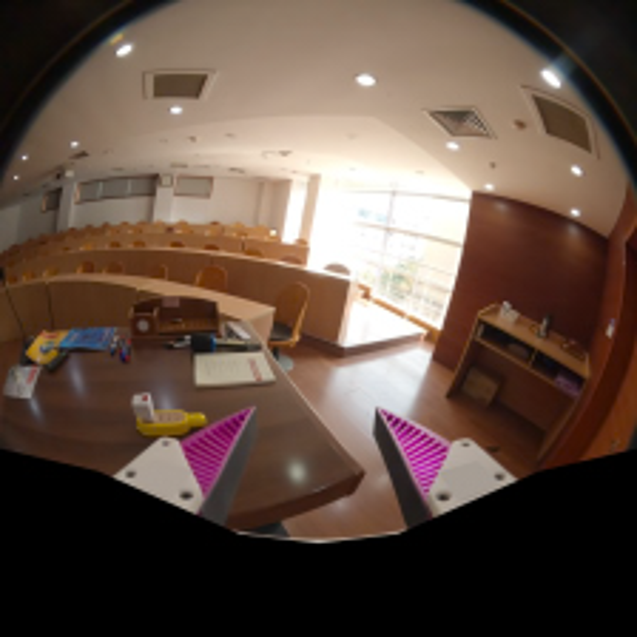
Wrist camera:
> Point <373, 282> vs the dark box at pixel <174, 317>: how much deeper into the scene is the first? Answer in metres. Return JSON.
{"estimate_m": 4.39}
> Could you check if the brown wooden table at pixel <263, 450> is closer to the camera than 0.27 m? Return JSON.
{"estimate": false}
> What distance separates point <416, 217> from the camera? Answer in metres. Return JSON.
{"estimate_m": 4.26}
> Depth-wise, point <462, 425> or point <143, 263>: which comes first? Return JSON.
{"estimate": "point <462, 425>"}
> Point <206, 280> is less than 5 m from camera, true? Return JSON.
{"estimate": true}
